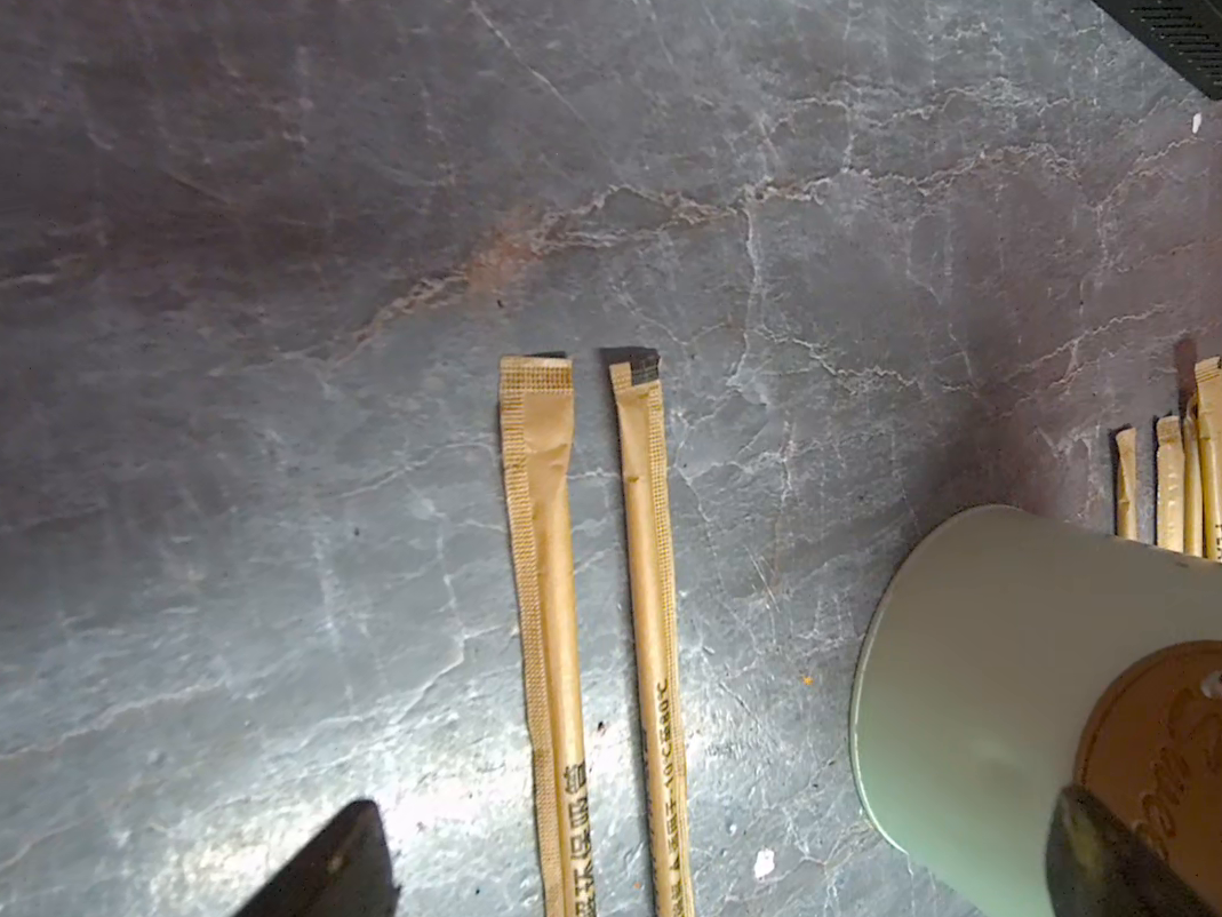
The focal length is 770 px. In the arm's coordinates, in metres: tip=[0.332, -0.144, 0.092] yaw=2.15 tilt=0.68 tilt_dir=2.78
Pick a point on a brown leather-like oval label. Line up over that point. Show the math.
Brown leather-like oval label: pixel (1195, 732)
Where the gripper would land: (510, 626)
Error right in the picture ≈ 0.108 m
Error up in the picture ≈ -0.017 m
Picture right, in the arm's axes = (cos(yaw), sin(yaw)) = (cos(2.15), sin(2.15)) = (-0.547, 0.837)
Picture up, in the arm's axes = (-sin(yaw), cos(yaw)) = (-0.837, -0.547)
Move = error right * picture right + error up * picture up = 0.108 * (-0.547, 0.837) + (-0.017) * (-0.837, -0.547) = (-0.045, 0.100) m
New position = tip + move = (0.332, -0.144) + (-0.045, 0.100) = (0.287, -0.044) m
Length of the move = sqrt((-0.045)^2 + 0.100^2) = 0.110 m
Already lined up (within 0.02 m)? 0.110 >= 0.02, so no
